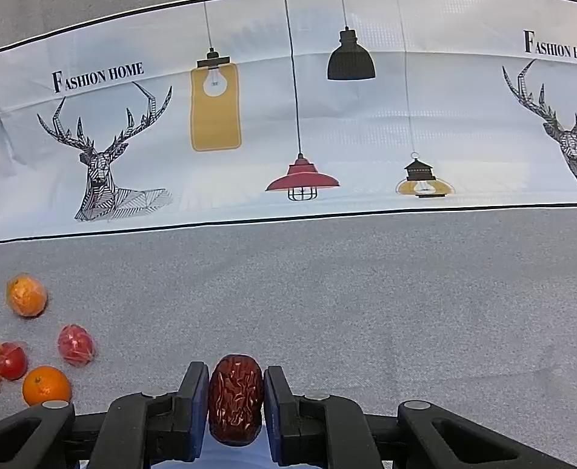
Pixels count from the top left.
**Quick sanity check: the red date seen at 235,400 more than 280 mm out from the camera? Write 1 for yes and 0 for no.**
0

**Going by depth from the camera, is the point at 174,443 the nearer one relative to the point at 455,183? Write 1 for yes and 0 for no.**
1

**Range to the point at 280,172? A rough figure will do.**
Its depth is about 528 mm.

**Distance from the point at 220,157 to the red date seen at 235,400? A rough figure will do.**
Close to 441 mm.

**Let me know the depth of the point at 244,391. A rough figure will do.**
Around 127 mm.

